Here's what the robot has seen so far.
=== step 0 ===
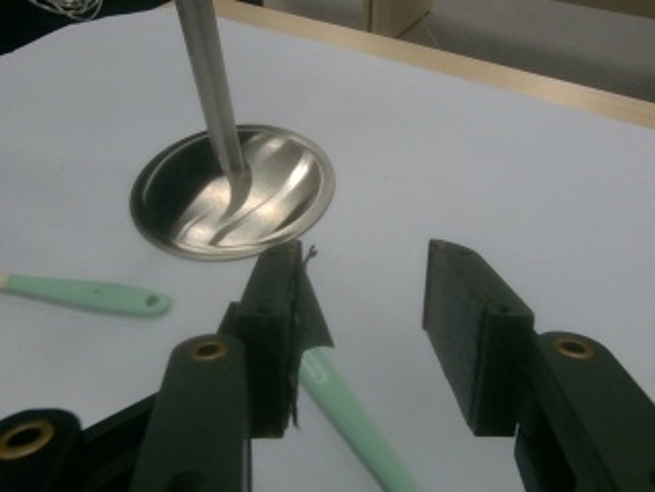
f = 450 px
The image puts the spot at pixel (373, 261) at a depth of 28.2 centimetres.
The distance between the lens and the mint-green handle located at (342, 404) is 21.4 centimetres.
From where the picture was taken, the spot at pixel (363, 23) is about 185.9 centimetres away.
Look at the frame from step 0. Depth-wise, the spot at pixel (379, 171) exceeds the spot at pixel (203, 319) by 8.6 centimetres.
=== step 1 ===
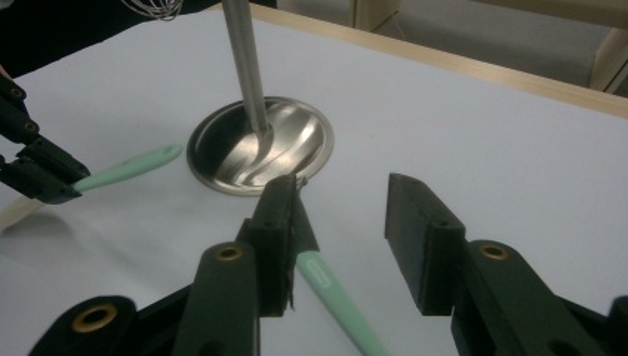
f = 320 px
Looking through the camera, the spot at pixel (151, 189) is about 29.2 centimetres away.
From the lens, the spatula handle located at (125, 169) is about 19.6 centimetres away.
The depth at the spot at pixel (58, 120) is 36.0 centimetres.
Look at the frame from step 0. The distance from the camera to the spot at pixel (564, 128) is 37.4 centimetres.
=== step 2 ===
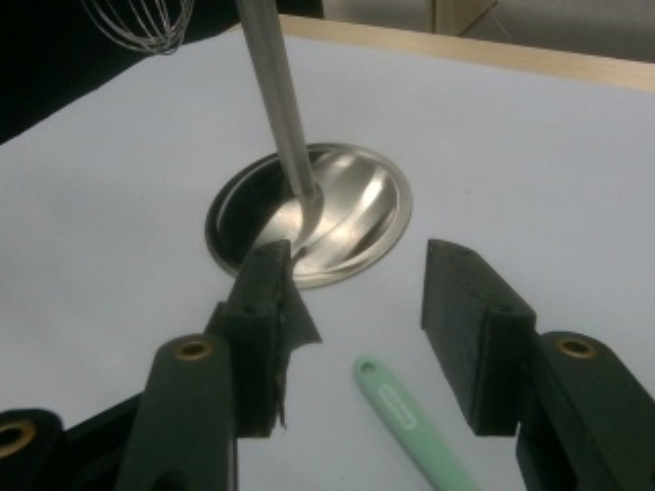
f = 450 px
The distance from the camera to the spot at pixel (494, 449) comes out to 19.6 centimetres.
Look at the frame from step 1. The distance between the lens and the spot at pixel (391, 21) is 202.0 centimetres.
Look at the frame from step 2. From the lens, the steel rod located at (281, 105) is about 25.7 centimetres away.
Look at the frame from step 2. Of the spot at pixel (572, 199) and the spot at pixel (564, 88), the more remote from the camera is the spot at pixel (564, 88).
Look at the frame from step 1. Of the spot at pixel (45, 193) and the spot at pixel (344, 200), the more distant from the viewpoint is the spot at pixel (344, 200).
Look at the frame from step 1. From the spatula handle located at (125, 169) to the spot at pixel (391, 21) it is 215.7 centimetres.
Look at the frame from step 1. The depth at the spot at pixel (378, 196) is 28.2 centimetres.
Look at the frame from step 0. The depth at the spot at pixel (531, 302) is 26.1 centimetres.
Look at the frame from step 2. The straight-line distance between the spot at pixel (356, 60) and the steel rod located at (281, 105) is 23.5 centimetres.
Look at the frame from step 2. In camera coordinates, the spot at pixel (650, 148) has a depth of 31.1 centimetres.
